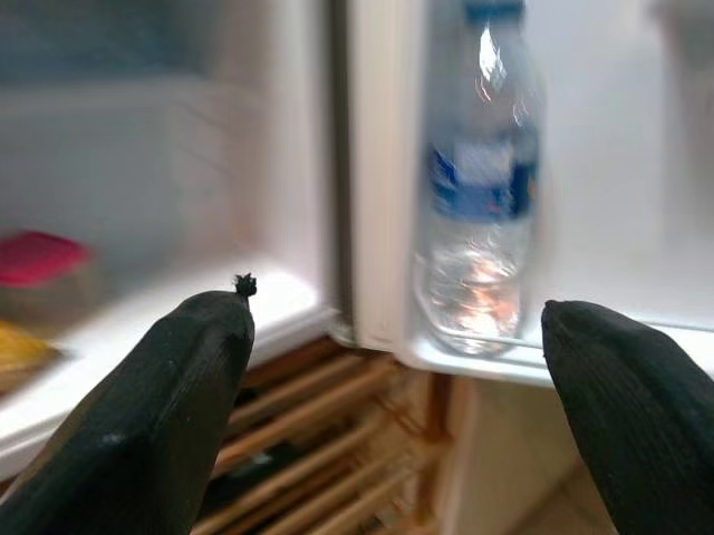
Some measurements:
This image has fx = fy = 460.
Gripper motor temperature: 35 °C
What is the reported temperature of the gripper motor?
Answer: 35 °C
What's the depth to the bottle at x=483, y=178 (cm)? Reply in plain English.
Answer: About 27.9 cm from the camera.
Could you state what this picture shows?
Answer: The picture shows two dark gripper fingers in front of an open white refrigerator with a clear, blue-labelled bottle in its door.
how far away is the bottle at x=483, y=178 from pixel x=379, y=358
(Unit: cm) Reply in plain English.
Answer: ~23.6 cm
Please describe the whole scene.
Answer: A white refrigerator stands open, with a clear plastic bottle bearing a blue label in its door shelf. On the left, a container with a red lid and something yellow are visible inside the blurred interior. A wooden slatted rack is below, and two dark gripper fingers extend into view from the lower corners.
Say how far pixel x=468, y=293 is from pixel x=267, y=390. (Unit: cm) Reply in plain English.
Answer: About 21.7 cm, straight-line.
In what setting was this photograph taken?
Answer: It was taken in front of an open refrigerator, with a wooden slatted rack beneath it.
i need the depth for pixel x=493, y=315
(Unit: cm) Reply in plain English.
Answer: Depth: 33.2 cm.
